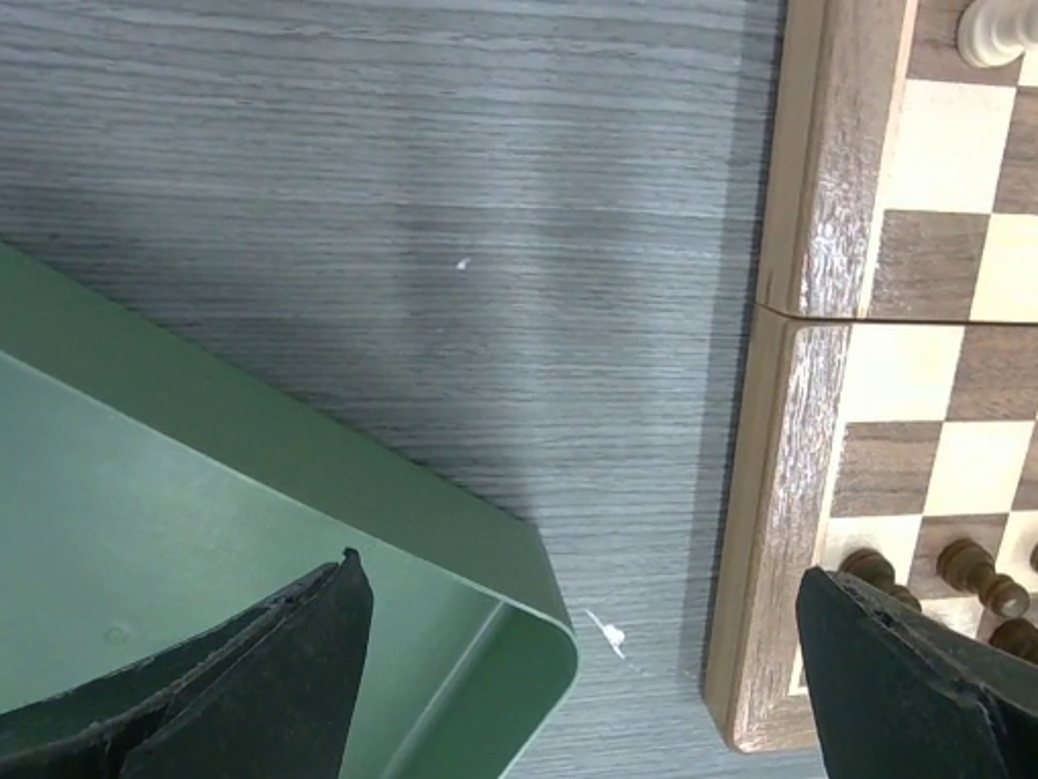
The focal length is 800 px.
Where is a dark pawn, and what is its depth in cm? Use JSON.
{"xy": [967, 572], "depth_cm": 24.1}
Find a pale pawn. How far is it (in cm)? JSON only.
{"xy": [1004, 23], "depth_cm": 18.4}
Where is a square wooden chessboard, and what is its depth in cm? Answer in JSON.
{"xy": [1004, 339], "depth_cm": 22.1}
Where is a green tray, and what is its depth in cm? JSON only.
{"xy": [139, 490], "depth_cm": 21.7}
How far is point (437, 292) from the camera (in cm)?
21.2
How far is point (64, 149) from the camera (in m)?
0.18
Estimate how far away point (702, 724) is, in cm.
28.7
